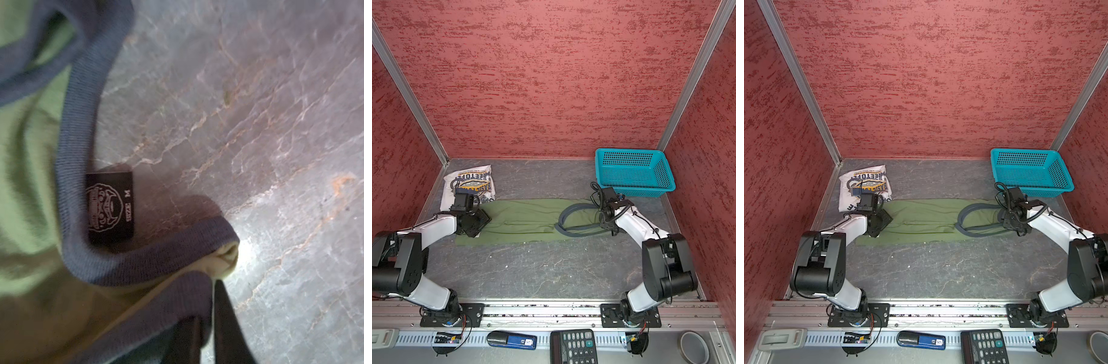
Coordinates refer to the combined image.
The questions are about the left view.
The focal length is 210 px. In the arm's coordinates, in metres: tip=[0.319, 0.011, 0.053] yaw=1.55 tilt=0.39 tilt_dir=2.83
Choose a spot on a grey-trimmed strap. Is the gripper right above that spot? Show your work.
Grey-trimmed strap: at (194, 296)
Spot straight below the gripper: (202, 294)
Gap right in the image ≈ -0.004 m
Gap up in the image ≈ 0.006 m
Image right, in the arm's axes = (cos(yaw), sin(yaw)) = (cos(1.55), sin(1.55)) = (0.021, 1.000)
Image up, in the arm's axes = (-sin(yaw), cos(yaw)) = (-1.000, 0.021)
Move = gap right × image right + gap up × image up = -0.004 × (0.021, 1.000) + 0.006 × (-1.000, 0.021) = (-0.006, -0.004) m
New position = tip + move = (0.319, 0.011) + (-0.006, -0.004) = (0.313, 0.007) m
Distance to move = √((-0.006)² + (-0.004)²) = 0.007 m
Lined up (within 0.02 m)? 0.007 < 0.02, so yes
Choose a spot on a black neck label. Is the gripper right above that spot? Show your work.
Black neck label: at (110, 208)
Spot straight below the gripper: (202, 294)
Gap right in the image ≈ -0.051 m
Gap up in the image ≈ 0.031 m
Image right, in the arm's axes = (cos(yaw), sin(yaw)) = (cos(1.55), sin(1.55)) = (0.021, 1.000)
Image up, in the arm's axes = (-sin(yaw), cos(yaw)) = (-1.000, 0.021)
Move = gap right × image right + gap up × image up = -0.051 × (0.021, 1.000) + 0.031 × (-1.000, 0.021) = (-0.032, -0.050) m
New position = tip + move = (0.319, 0.011) + (-0.032, -0.050) = (0.287, -0.039) m
Distance to move = √((-0.032)² + (-0.050)²) = 0.059 m
Lined up (within 0.02 m)? 0.059 ≥ 0.02, so no
